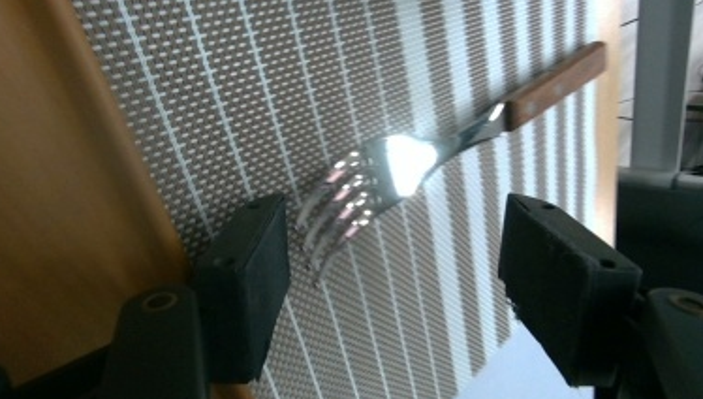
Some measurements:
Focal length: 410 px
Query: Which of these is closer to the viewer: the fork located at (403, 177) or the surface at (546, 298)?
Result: Pretty sure it's the surface at (546, 298).
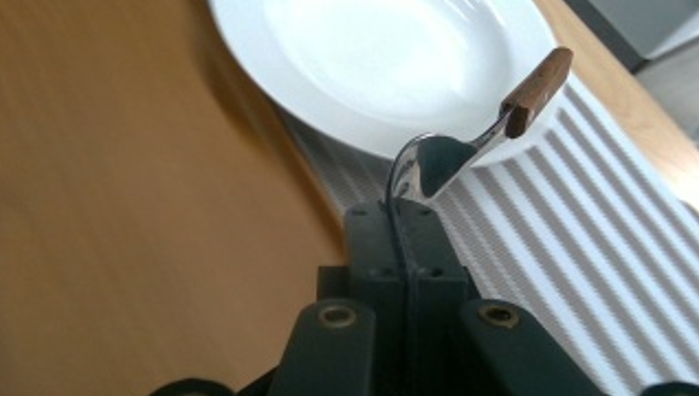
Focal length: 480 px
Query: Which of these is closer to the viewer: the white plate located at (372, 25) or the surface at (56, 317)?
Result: Pretty sure it's the surface at (56, 317).
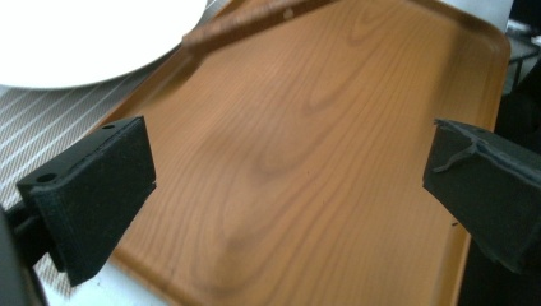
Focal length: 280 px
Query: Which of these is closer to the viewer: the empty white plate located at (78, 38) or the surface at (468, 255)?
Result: Pretty sure it's the surface at (468, 255).
